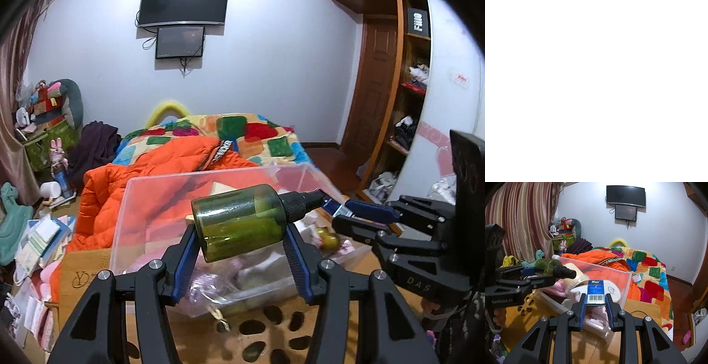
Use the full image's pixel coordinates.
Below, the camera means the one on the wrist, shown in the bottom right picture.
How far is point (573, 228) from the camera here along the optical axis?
64.41 inches

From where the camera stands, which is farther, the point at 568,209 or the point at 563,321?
the point at 568,209

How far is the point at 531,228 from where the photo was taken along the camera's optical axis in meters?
1.230

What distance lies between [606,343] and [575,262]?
24.6 cm

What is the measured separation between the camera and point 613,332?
0.519 ft

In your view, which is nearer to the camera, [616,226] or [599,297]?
[599,297]

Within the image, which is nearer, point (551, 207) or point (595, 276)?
point (595, 276)

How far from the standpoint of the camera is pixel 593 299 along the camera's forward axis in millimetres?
117

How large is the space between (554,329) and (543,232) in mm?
2008

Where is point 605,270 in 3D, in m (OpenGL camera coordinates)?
(0.029, 0.014, -0.237)

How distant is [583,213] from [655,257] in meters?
1.628

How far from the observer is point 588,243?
1.112 meters

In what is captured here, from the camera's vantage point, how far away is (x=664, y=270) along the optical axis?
0.511 meters

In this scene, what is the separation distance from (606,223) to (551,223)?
4.296 ft

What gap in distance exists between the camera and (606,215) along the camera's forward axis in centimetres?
136.3

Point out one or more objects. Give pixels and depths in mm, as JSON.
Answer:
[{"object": "colourful blanket", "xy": [649, 265], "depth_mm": 607}, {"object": "green bottle", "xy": [574, 273], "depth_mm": 124}, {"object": "small blue staple box", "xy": [595, 292], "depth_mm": 125}]

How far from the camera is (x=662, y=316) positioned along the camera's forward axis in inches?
11.57

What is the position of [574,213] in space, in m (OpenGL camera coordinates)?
(-0.452, 1.375, -1.556)
